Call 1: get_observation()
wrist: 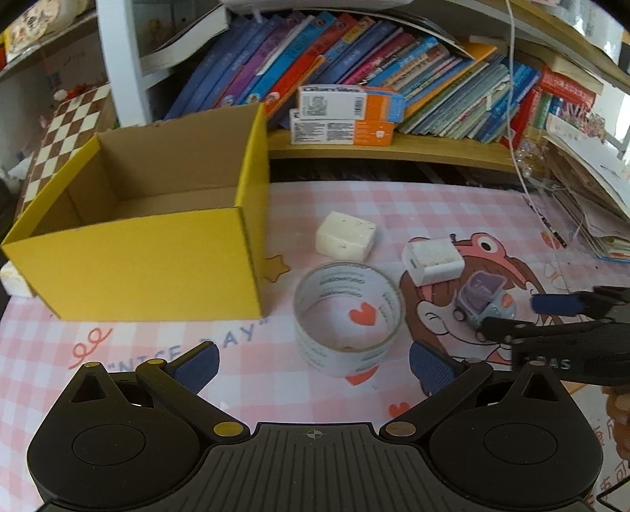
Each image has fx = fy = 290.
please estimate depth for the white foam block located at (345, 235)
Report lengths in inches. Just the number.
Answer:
11.0
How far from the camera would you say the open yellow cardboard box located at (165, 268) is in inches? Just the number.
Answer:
7.4
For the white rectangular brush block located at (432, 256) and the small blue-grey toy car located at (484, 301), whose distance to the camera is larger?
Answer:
white rectangular brush block
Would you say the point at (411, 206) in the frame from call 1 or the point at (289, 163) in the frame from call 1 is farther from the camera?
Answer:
point at (289, 163) in the frame from call 1
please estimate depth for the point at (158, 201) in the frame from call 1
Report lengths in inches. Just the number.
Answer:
14.2
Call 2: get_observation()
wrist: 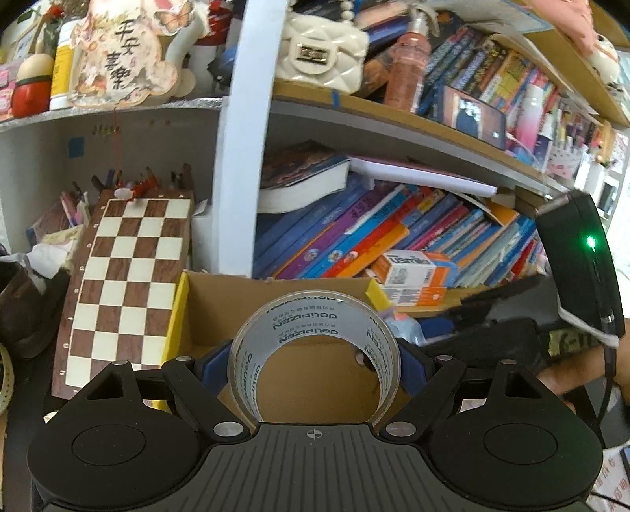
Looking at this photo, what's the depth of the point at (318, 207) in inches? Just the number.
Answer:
16.5
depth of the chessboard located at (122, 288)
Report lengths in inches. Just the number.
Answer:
10.9
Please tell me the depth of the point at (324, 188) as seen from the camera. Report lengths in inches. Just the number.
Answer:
14.0
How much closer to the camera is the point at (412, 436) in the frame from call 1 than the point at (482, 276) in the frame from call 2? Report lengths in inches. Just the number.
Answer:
20.3
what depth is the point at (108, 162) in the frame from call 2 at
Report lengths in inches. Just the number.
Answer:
18.3
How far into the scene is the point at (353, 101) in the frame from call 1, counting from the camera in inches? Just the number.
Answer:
13.3
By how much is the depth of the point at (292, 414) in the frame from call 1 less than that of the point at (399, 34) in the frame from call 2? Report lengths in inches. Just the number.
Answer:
3.4
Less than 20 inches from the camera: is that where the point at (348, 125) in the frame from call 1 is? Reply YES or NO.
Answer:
YES
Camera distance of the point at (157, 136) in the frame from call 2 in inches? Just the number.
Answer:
18.7
